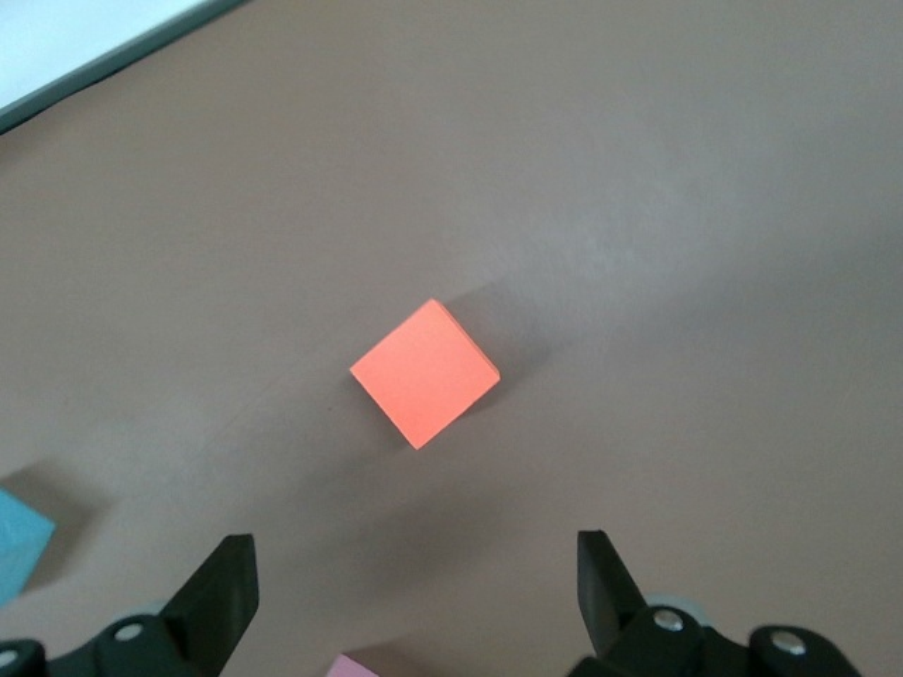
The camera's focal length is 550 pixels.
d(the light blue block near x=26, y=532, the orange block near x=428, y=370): 31.7 centimetres
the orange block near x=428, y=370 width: 6.3 centimetres
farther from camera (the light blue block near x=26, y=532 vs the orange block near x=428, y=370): The light blue block
